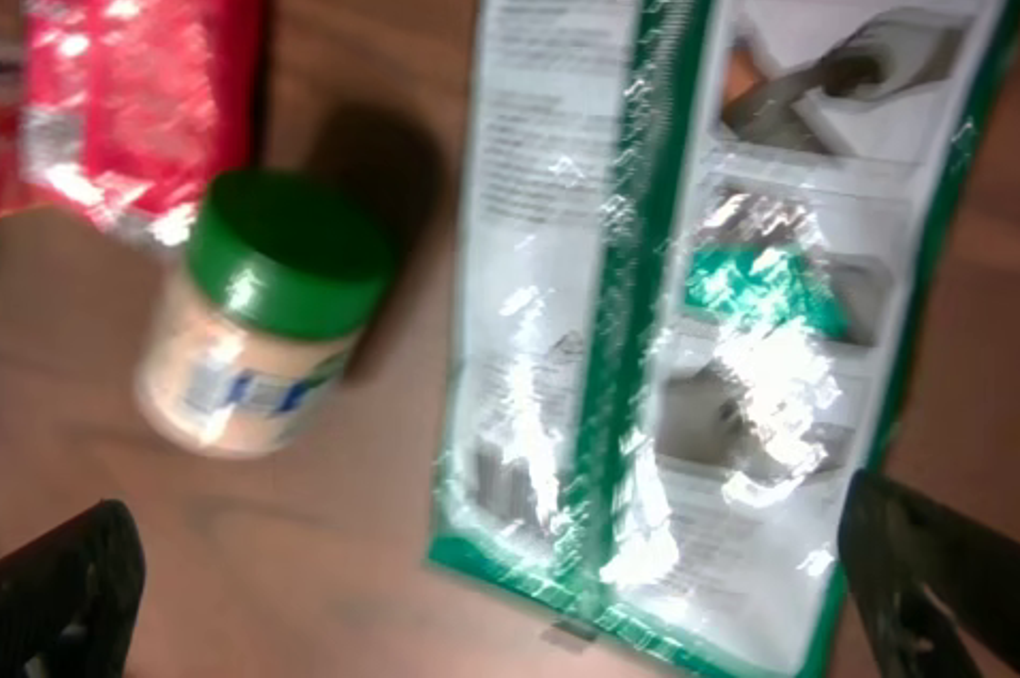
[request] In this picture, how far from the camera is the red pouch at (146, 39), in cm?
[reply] 24.2 cm
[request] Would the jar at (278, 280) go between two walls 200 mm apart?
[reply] Yes
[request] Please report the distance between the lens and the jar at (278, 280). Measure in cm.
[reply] 20.6 cm
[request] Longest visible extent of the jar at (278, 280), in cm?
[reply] 10.0 cm
